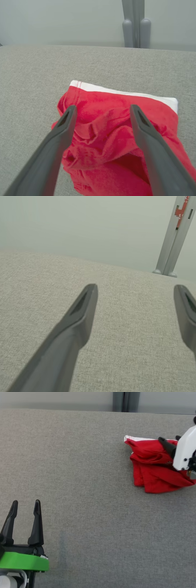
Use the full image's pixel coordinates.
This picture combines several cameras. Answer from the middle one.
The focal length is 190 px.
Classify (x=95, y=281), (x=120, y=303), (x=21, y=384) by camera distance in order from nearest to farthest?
(x=21, y=384) → (x=120, y=303) → (x=95, y=281)

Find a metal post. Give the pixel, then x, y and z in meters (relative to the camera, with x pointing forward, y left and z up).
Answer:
(182, 212), at (0.627, -0.304, 0.294)

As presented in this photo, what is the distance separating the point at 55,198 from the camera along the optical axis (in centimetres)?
68.1

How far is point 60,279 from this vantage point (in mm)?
370

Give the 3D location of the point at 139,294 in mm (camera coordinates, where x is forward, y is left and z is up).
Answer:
(350, -78, -2)

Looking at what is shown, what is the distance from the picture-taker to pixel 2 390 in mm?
202

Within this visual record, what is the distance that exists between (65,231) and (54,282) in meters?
0.444

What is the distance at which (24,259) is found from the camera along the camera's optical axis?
430mm

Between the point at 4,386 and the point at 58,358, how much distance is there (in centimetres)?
17.1

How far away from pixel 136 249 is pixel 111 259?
0.110m

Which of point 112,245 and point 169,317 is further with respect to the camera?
point 112,245

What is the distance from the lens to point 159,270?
76.6 centimetres

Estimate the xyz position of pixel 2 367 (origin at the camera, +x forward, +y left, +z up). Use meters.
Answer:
(0.221, 0.100, -0.077)

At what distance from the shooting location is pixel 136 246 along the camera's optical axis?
72.4 cm

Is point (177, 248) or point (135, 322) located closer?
point (135, 322)

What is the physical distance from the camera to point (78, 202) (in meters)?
0.674

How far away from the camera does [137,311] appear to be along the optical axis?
12.02 inches

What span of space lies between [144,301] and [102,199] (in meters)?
0.477
